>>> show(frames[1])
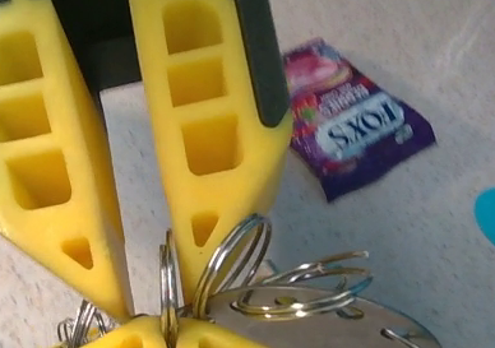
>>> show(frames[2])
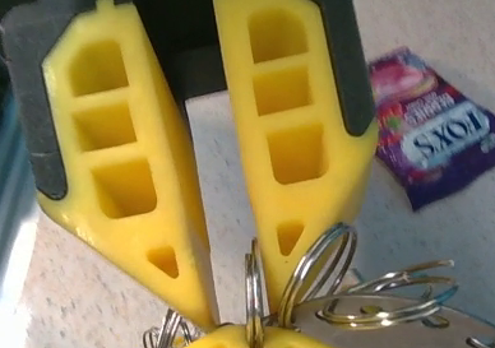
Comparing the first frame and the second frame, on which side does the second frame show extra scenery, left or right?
Left.
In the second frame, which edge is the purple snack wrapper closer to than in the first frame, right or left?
Right.
